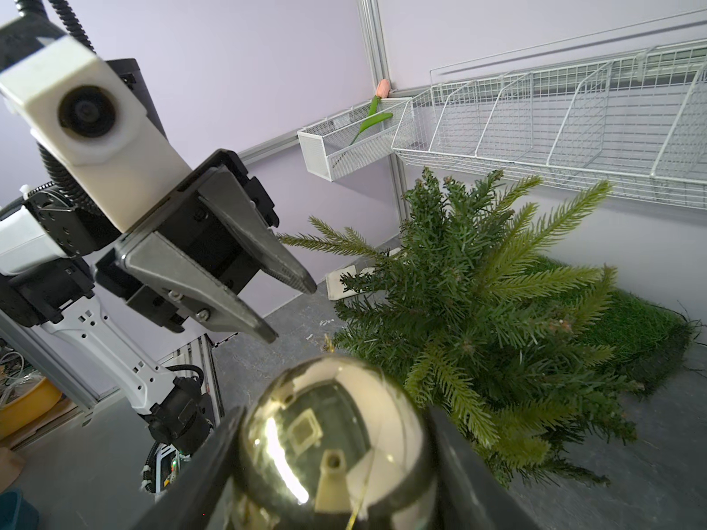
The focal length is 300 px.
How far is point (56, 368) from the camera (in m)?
0.670
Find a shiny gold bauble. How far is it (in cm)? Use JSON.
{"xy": [333, 444], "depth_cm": 6.7}
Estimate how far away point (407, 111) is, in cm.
74.9
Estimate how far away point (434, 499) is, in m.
0.066
